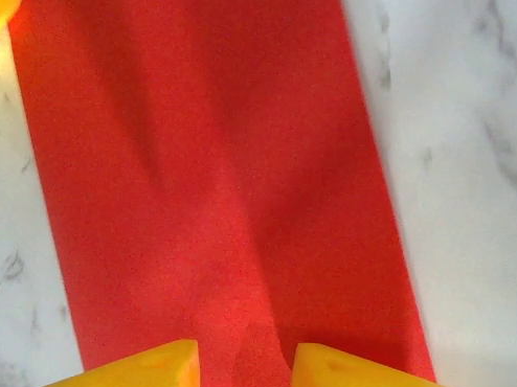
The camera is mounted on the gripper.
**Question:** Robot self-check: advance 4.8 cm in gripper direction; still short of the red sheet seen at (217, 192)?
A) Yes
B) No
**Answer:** B

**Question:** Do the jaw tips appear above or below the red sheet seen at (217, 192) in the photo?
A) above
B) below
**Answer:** B

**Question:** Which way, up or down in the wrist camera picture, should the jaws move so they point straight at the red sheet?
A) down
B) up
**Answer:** B

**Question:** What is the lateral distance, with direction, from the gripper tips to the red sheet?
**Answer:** 0.8 cm left.

